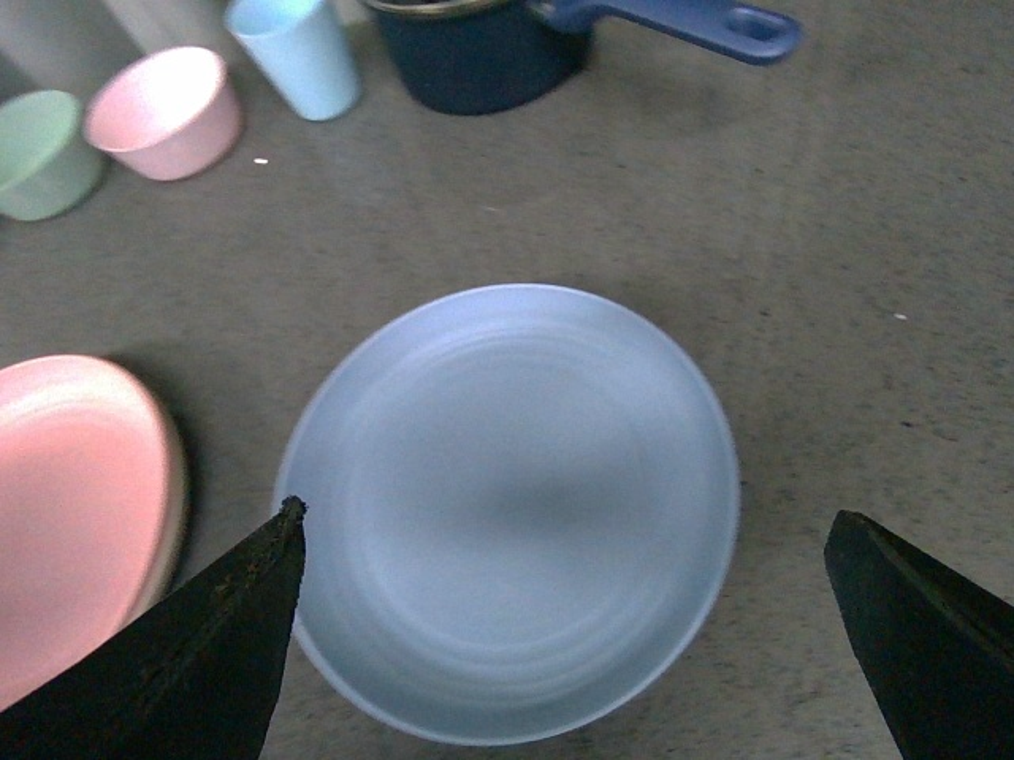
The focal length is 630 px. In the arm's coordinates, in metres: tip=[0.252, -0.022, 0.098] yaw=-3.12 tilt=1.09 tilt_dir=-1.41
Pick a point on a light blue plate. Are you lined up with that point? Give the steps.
Light blue plate: pixel (507, 507)
Going straight down, the gripper lands at: (641, 673)
Error right in the picture ≈ -0.057 m
Error up in the picture ≈ 0.077 m
Picture right, in the arm's axes = (cos(yaw), sin(yaw)) = (cos(-3.12), sin(-3.12)) = (-1.000, -0.022)
Picture up, in the arm's axes = (-sin(yaw), cos(yaw)) = (0.022, -1.000)
Move = error right × picture right + error up × picture up = -0.057 × (-1.000, -0.022) + 0.077 × (0.022, -1.000) = (0.059, -0.076) m
New position = tip + move = (0.252, -0.022) + (0.059, -0.076) = (0.311, -0.098) m
Distance to move = √(0.059² + (-0.076)²) = 0.096 m
Lined up (within 0.02 m)? 0.096 ≥ 0.02, so no
